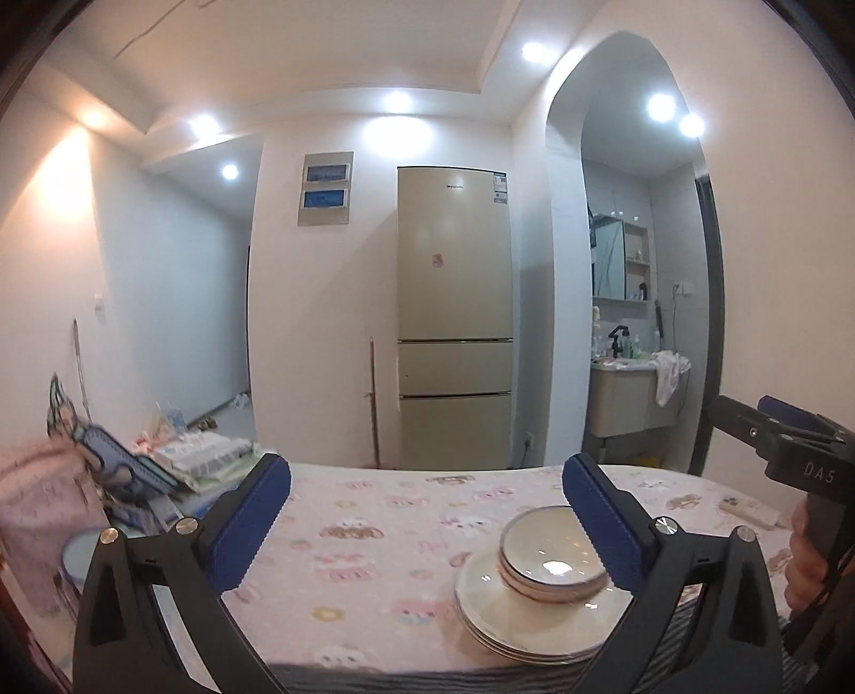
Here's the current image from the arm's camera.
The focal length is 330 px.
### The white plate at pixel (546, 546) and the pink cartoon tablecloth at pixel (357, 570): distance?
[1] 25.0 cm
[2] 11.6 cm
[1] 25.0 cm

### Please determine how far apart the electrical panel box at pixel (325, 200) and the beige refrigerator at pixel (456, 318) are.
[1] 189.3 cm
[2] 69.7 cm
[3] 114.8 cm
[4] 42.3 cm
[3] 114.8 cm

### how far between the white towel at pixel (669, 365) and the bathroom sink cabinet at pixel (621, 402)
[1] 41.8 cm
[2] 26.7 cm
[1] 41.8 cm

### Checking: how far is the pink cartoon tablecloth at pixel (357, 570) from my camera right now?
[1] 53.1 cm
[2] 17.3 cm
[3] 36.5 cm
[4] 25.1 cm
[3] 36.5 cm

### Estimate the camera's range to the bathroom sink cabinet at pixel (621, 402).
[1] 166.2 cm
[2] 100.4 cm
[1] 166.2 cm

